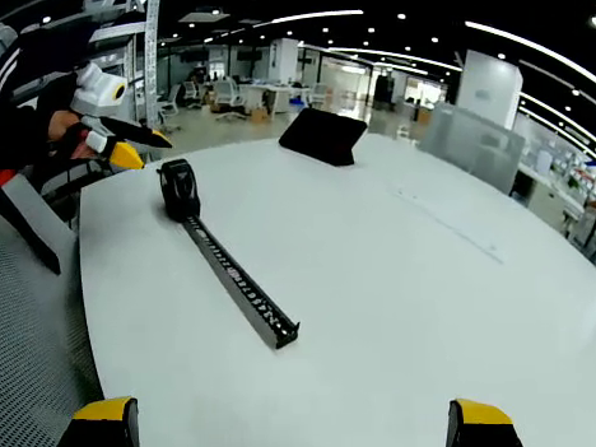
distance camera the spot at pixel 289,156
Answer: 673 millimeters from the camera.
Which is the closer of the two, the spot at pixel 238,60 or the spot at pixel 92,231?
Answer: Going with the spot at pixel 92,231.
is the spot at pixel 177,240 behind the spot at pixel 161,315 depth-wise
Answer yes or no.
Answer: yes
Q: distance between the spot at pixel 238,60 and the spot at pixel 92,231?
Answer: Looks like 6453 millimeters.
